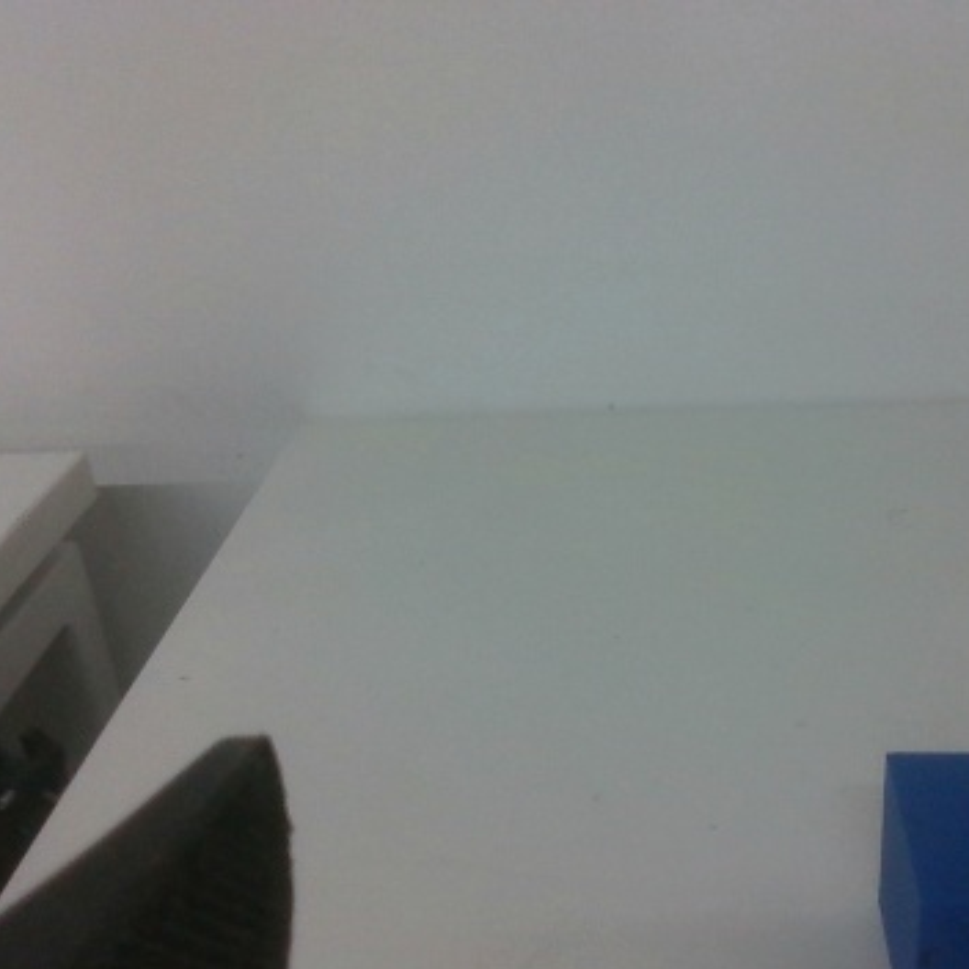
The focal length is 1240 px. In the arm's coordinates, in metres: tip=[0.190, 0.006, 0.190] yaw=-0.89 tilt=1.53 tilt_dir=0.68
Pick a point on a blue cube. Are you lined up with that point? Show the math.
Blue cube: at (931, 868)
Where the gripper would land if lowered vertically: below the image
Offset right in the image ≈ 0.062 m
Offset up in the image ≈ 0.117 m
Image right, in the arm's axes = (cos(yaw), sin(yaw)) = (cos(-0.89), sin(-0.89)) = (0.629, -0.777)
Image up, in the arm's axes = (-sin(yaw), cos(yaw)) = (0.777, 0.629)
Move = offset right * image right + offset up * image up = 0.062 * (0.629, -0.777) + 0.117 * (0.777, 0.629) = (0.130, 0.025) m
Target = tip + move = (0.190, 0.006) + (0.130, 0.025) = (0.320, 0.031) m
Length of the move = sqrt(0.130^2 + 0.025^2) = 0.132 m
Lined up (within 0.02 m)? 0.132 >= 0.02, so no
